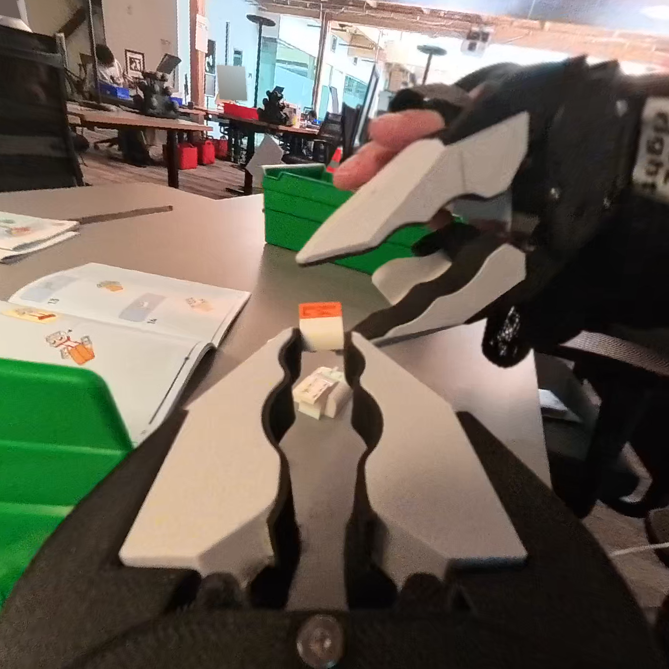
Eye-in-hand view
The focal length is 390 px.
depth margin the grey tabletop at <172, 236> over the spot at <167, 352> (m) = 0.28
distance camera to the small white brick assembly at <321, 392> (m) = 0.25
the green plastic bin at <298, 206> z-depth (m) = 0.56
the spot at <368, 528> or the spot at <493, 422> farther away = spot at <493, 422>
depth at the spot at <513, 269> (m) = 0.19
